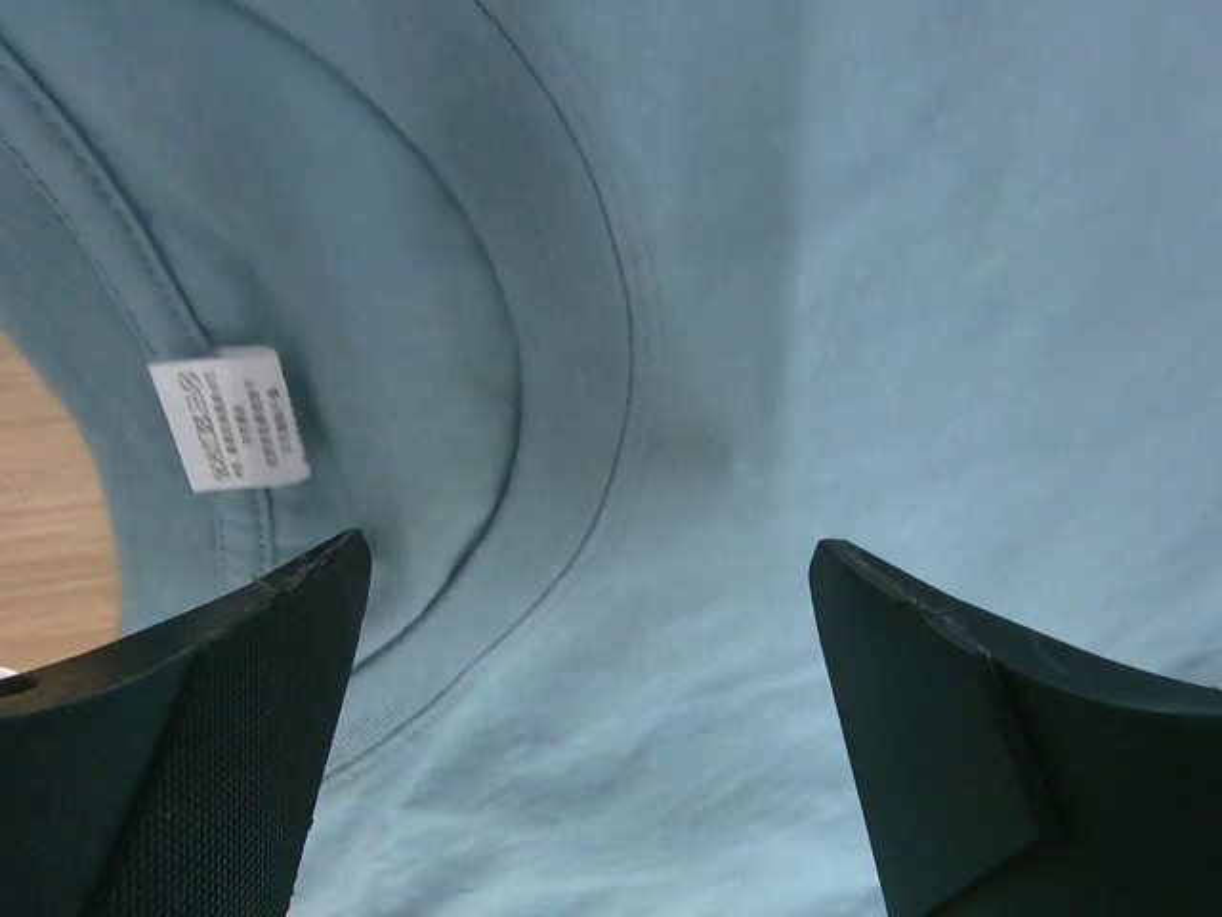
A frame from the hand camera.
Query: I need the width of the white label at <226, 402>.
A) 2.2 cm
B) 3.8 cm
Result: A) 2.2 cm
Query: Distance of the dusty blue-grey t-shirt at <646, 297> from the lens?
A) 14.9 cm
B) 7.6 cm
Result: A) 14.9 cm
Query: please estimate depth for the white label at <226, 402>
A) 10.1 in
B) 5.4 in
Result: B) 5.4 in
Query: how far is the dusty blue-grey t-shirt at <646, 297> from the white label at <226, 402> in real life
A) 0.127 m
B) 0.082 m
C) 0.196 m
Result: B) 0.082 m
